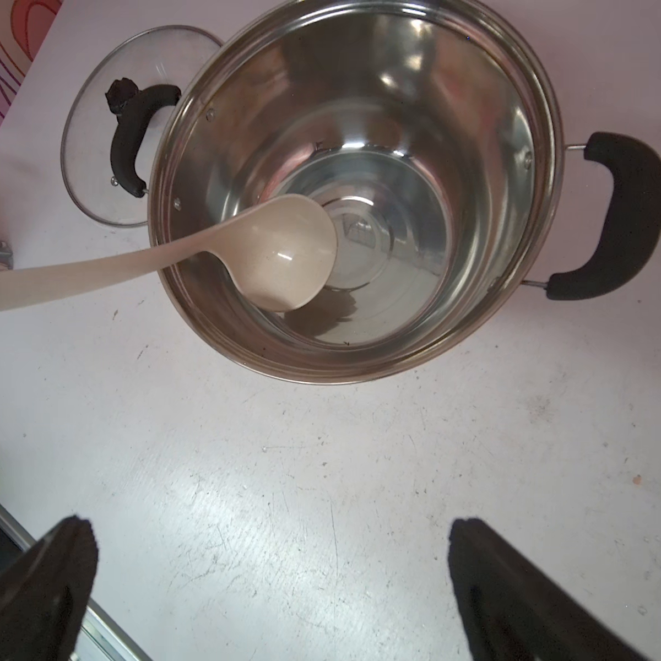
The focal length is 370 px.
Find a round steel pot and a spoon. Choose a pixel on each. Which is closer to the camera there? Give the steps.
Round steel pot: at (379, 106), depth: about 31.3 cm
Spoon: at (276, 244), depth: about 28.4 cm
Depths: 28.4 < 31.3
Closer: spoon
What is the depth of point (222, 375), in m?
0.366
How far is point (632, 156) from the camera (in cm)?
18.4
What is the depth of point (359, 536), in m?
0.306
